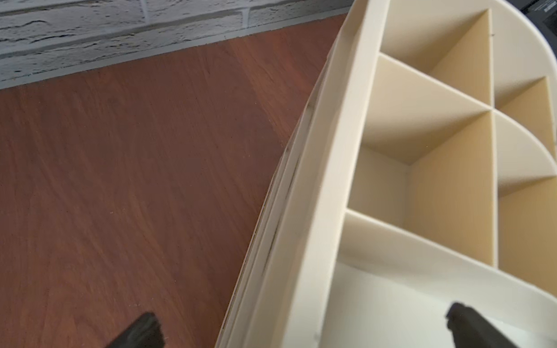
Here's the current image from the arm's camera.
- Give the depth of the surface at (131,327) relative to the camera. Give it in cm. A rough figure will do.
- Around 9 cm.
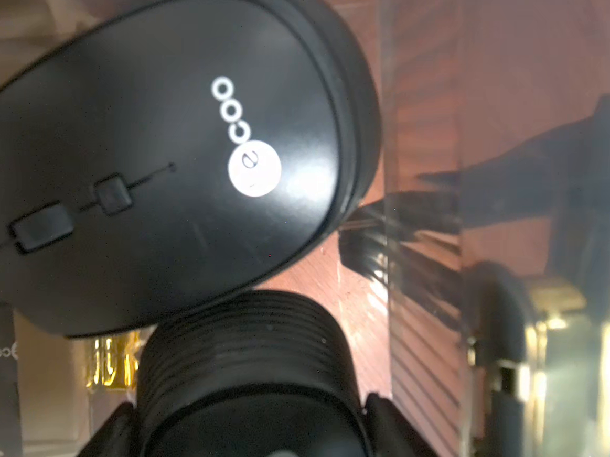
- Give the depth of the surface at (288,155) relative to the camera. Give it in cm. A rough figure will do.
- Around 7 cm.
